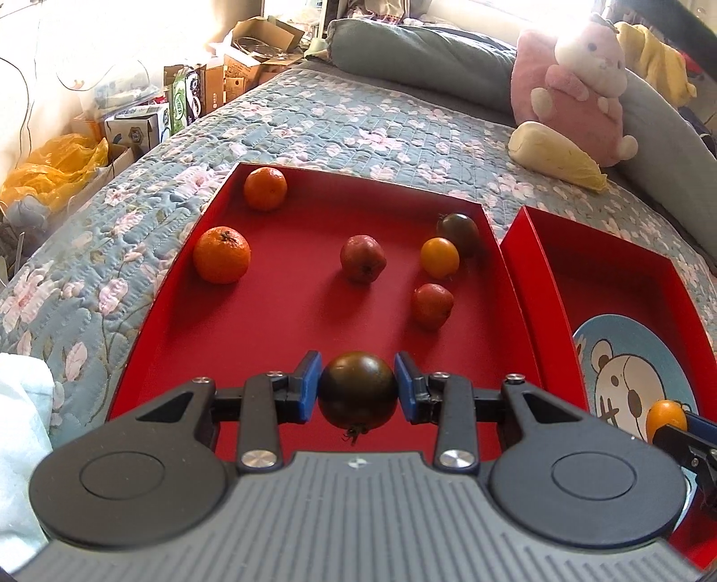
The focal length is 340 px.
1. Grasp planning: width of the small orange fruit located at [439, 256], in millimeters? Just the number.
31
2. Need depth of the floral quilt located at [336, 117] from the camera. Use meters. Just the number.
0.47
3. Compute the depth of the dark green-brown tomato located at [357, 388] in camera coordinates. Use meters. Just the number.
0.13
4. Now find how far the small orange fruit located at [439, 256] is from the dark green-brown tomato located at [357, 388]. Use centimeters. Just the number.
16
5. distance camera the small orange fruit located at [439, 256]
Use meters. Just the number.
0.26
